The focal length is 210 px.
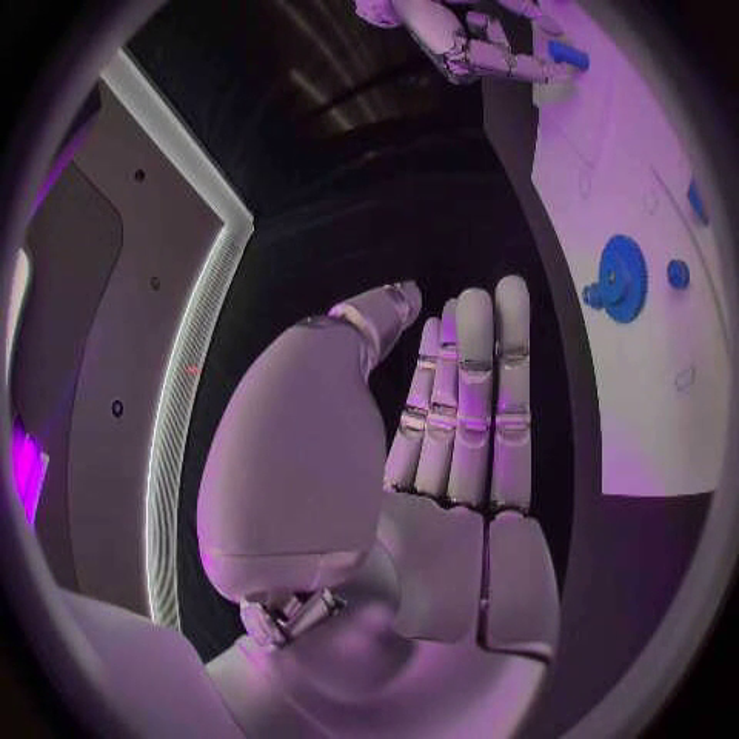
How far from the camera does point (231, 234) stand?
4.381 feet

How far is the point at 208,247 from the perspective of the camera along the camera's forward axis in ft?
3.992

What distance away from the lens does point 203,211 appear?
1.131 metres

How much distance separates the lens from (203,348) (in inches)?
48.70

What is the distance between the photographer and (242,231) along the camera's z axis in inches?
55.23

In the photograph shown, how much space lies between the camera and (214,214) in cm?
120.6

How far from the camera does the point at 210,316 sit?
126.0cm

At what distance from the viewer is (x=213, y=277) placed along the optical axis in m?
1.257
